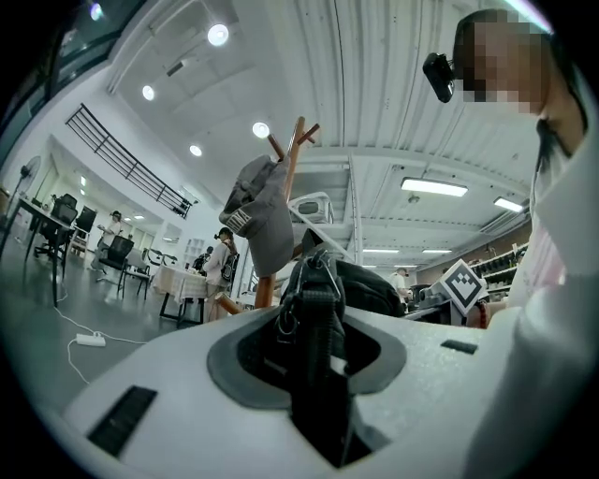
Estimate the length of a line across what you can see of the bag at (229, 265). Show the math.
Actual size: about 34.5 cm
Edges: (225, 280), (232, 254)
Apparent size = sqrt((232 - 225)^2 + (280 - 254)^2) = 27 px
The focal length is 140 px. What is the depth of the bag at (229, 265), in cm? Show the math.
Distance = focal length * actual size / apparent size = 140 * 34.5 / 27 = 178.9 cm
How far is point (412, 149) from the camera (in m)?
1.451
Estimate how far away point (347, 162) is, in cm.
86.5
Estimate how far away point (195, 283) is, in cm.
148.2
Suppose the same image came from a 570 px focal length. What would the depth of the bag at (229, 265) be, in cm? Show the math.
Distance = focal length * actual size / apparent size = 570 * 34.5 / 27 = 728.3 cm
